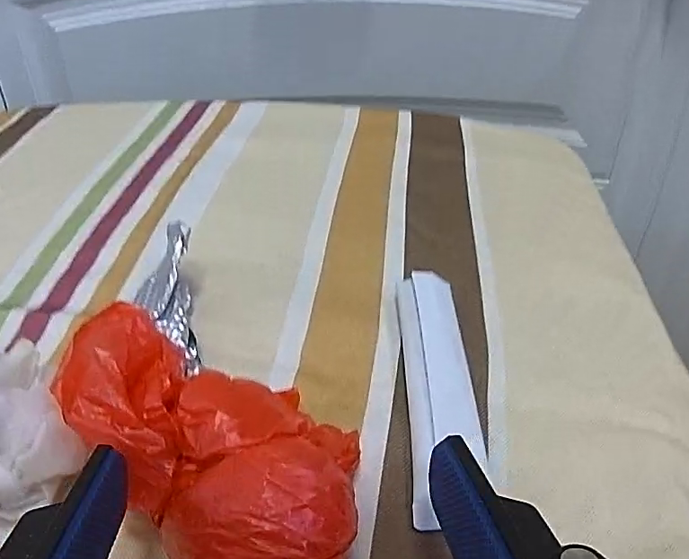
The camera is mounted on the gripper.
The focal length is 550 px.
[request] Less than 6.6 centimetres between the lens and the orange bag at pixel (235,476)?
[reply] No.
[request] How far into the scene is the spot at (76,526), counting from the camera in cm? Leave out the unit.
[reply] 8
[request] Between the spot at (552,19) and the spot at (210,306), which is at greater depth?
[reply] spot at (552,19)
